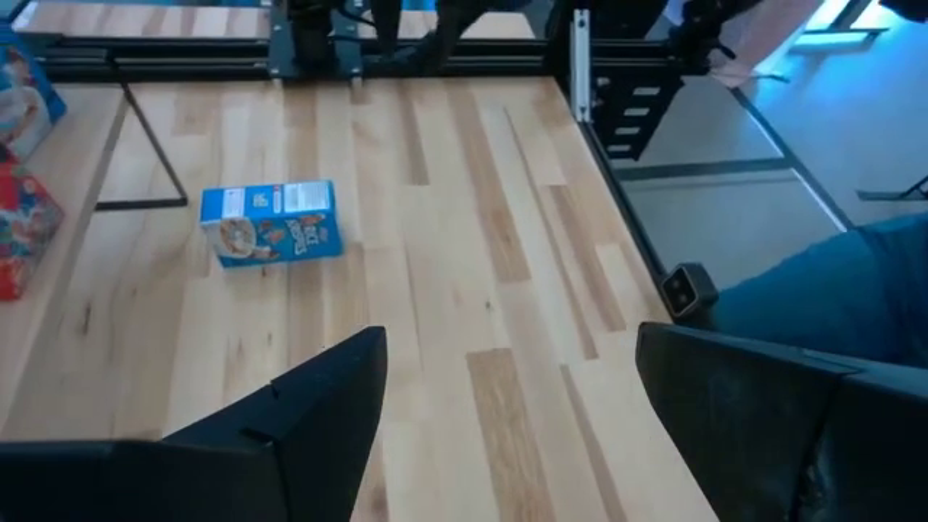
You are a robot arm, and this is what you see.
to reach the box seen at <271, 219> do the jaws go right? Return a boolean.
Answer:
False
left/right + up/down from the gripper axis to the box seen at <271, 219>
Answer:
19.6 centimetres to the left; 5.4 centimetres down.
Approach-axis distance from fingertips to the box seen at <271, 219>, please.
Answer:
Around 33.1 centimetres.
